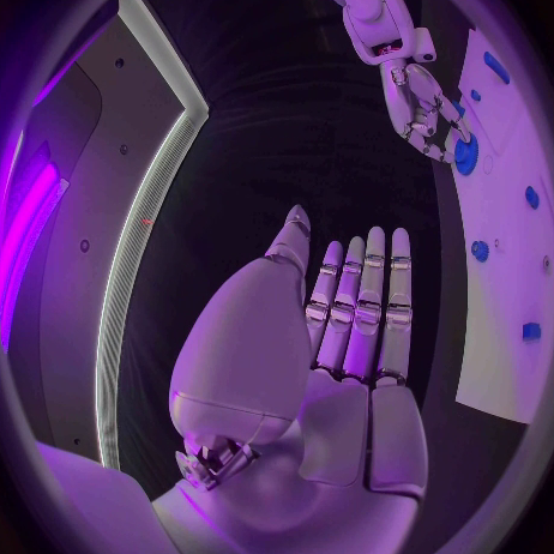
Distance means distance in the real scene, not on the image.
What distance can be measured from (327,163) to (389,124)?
442 millimetres

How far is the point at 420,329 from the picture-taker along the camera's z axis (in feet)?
1.336

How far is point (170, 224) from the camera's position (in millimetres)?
1002

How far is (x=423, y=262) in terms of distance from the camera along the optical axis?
480 mm

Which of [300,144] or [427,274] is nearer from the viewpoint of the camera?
[427,274]

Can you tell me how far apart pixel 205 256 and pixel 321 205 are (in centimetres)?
61.4

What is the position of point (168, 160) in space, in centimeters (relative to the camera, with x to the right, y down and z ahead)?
(-90.9, -77.2, 107.6)

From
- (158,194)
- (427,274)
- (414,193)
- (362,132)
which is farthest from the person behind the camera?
(158,194)

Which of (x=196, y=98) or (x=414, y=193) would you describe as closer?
(x=414, y=193)

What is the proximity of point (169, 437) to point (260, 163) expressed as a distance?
4.479 feet

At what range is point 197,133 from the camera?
3.999ft

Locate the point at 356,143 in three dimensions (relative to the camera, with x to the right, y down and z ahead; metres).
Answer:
(0.416, -0.562, 0.699)

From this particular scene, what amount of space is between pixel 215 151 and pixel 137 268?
0.925 metres

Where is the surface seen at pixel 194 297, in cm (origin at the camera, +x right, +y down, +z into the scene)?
(-42.4, 8.7, 79.6)

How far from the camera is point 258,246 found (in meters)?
0.740

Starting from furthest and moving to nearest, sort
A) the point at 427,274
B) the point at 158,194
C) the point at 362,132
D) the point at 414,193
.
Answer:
1. the point at 158,194
2. the point at 362,132
3. the point at 414,193
4. the point at 427,274

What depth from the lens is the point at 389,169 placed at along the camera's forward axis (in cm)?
61.6

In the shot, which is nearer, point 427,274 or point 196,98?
point 427,274

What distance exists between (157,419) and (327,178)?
4.701ft

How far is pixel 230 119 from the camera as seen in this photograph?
1.108 m

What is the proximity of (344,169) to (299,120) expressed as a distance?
0.450 meters

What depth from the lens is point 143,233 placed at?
1.022m

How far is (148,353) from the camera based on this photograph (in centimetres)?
82.7
